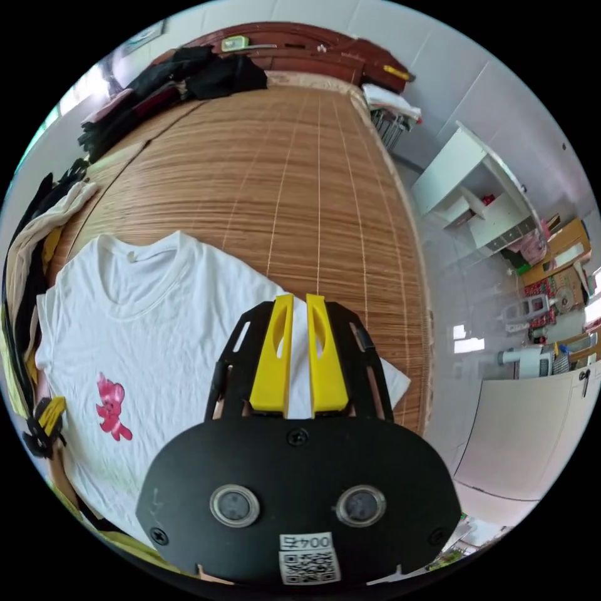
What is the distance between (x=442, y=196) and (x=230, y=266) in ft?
4.909

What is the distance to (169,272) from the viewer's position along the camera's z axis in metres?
0.194

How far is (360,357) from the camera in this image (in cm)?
7.6

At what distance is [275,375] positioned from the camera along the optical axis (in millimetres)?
69

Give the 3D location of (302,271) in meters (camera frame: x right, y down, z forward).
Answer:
(0.000, -0.045, 0.227)

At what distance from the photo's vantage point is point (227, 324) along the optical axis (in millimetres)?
190

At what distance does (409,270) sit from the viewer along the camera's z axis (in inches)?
10.02

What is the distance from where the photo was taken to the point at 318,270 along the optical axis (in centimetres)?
23.1

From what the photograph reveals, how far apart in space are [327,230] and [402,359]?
0.716ft

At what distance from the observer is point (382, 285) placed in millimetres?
240

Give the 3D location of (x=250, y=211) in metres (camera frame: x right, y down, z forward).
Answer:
(-0.080, -0.144, 0.239)

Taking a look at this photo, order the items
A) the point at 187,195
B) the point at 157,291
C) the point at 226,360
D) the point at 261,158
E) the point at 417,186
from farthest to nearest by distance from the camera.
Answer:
the point at 417,186, the point at 261,158, the point at 187,195, the point at 157,291, the point at 226,360

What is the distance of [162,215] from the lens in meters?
0.216

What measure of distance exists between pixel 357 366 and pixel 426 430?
281 millimetres

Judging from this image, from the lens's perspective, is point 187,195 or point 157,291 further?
point 187,195

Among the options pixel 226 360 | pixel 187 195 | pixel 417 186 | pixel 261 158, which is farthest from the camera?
pixel 417 186

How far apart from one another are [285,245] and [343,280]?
94 millimetres

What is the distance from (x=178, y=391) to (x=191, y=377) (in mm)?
28

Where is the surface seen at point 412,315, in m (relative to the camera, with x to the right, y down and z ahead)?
(0.169, 0.015, 0.237)

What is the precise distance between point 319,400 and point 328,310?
55 millimetres

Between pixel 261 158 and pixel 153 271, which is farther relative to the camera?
pixel 261 158

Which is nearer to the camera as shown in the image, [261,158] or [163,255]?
[163,255]

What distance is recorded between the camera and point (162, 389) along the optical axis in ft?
0.526
